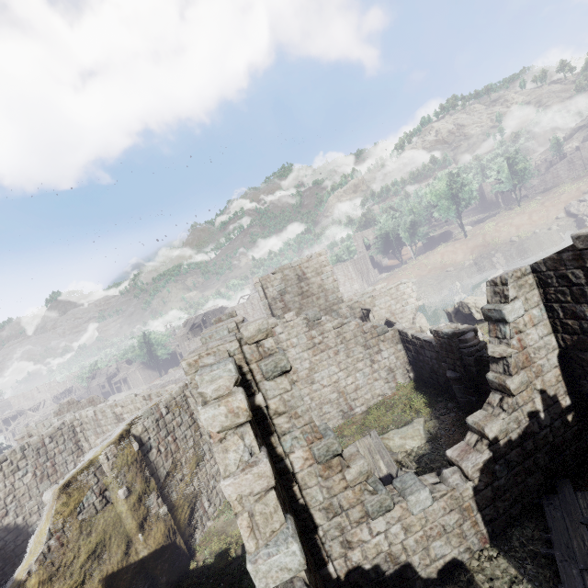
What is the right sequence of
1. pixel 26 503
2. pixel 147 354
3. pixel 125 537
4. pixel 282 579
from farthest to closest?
pixel 147 354, pixel 26 503, pixel 125 537, pixel 282 579

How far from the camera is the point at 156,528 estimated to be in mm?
11305

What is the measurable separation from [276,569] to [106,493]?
9.59 meters

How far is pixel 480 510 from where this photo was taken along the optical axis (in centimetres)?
798

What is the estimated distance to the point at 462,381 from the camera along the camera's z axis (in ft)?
42.9

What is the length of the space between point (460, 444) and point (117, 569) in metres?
12.0

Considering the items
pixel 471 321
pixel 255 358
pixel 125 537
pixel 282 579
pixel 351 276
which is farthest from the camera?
pixel 351 276

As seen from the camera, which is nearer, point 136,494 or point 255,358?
point 255,358

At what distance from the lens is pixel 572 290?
7.76 metres

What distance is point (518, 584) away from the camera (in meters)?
6.95

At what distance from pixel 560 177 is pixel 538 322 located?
66944mm

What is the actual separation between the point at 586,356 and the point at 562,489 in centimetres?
382

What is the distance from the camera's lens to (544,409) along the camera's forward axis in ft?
28.0

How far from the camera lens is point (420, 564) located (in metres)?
7.57

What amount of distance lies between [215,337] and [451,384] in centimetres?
1170

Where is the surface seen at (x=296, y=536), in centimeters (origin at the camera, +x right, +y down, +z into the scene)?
(3, 349, 424)

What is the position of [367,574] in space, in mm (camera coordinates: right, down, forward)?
(1813, 6966, 7297)

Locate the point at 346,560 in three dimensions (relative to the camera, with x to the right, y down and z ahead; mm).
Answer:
(1296, 6546, 7211)

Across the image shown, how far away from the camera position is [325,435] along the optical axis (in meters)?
7.39

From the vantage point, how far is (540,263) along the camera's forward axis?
826 cm

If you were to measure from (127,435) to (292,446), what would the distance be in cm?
807

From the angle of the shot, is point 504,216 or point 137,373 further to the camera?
point 137,373

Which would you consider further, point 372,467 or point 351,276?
point 351,276
